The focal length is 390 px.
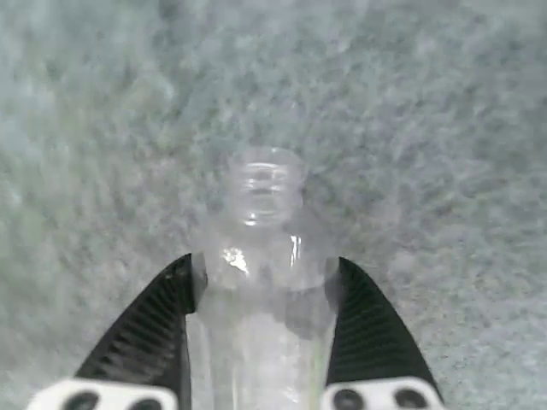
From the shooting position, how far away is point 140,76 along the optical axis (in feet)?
0.410

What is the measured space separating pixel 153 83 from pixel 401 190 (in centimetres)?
9.0

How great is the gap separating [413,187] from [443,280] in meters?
0.040

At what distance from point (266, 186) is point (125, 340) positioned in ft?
0.208

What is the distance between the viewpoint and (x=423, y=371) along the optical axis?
0.271 ft

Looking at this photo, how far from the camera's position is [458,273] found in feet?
0.469

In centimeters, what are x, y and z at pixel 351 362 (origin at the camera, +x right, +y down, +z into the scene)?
(1.8, 3.6, 8.7)

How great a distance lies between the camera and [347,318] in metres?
0.103

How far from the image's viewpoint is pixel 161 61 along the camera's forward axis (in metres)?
0.122

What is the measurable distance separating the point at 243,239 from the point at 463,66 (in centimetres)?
8.8

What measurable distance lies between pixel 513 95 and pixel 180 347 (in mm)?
119

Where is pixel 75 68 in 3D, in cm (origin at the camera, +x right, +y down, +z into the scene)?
(-6.2, -4.3, 12.5)

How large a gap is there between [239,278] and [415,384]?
0.072 meters

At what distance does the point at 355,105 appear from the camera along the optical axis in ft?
0.403

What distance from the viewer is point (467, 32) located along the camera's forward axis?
11.2 centimetres

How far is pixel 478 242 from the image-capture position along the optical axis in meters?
0.137

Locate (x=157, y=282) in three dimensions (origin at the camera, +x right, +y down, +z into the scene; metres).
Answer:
(-0.034, 0.024, 0.117)

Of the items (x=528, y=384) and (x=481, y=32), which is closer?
(x=481, y=32)

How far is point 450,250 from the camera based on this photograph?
0.458 ft
